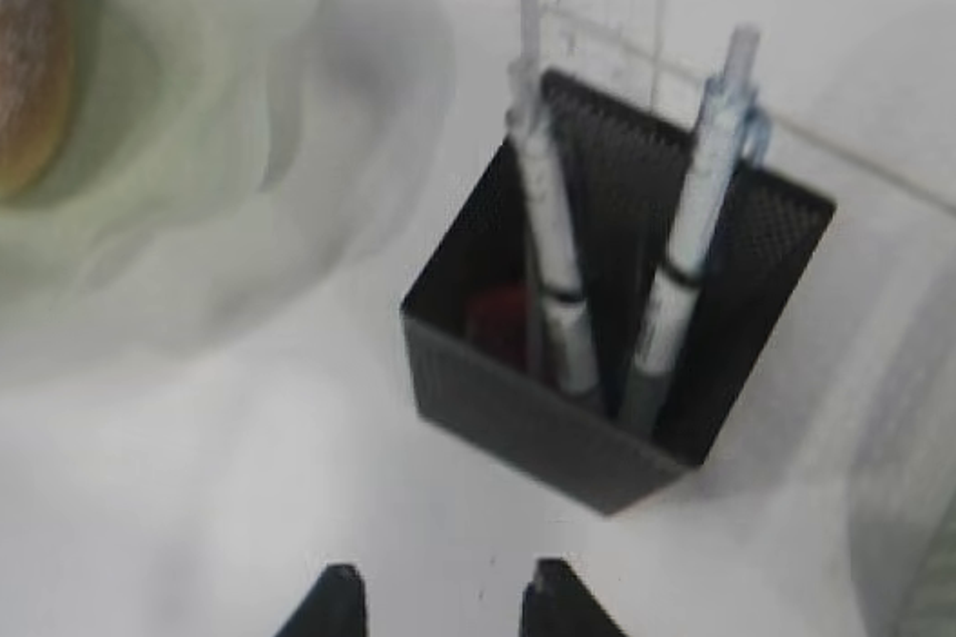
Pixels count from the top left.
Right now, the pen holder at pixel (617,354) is 6.3 in from the gripper tips.
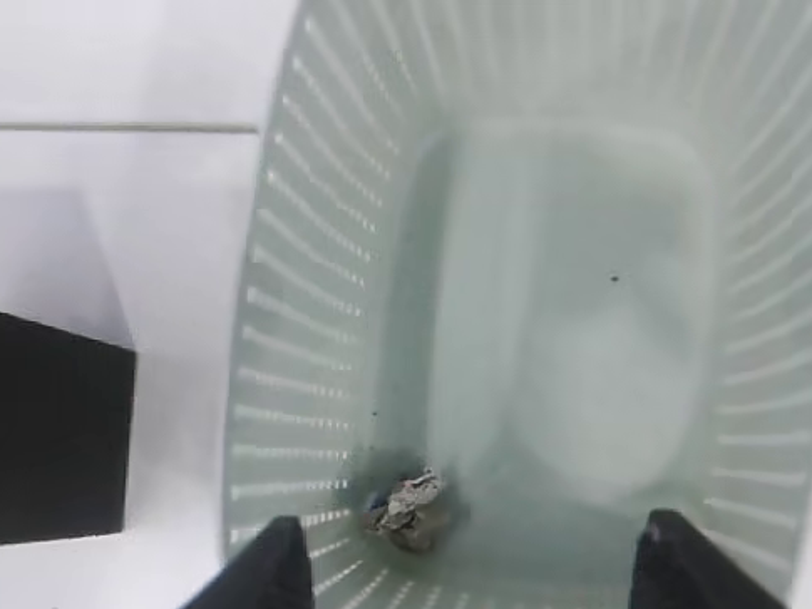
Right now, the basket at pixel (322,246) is 6.9 in from the gripper tips.
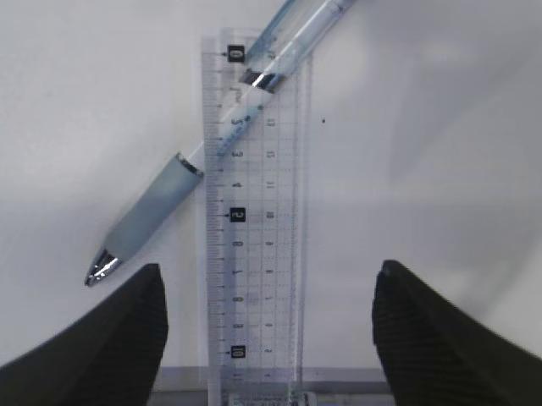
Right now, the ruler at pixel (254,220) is 0.9 in from the gripper tips.
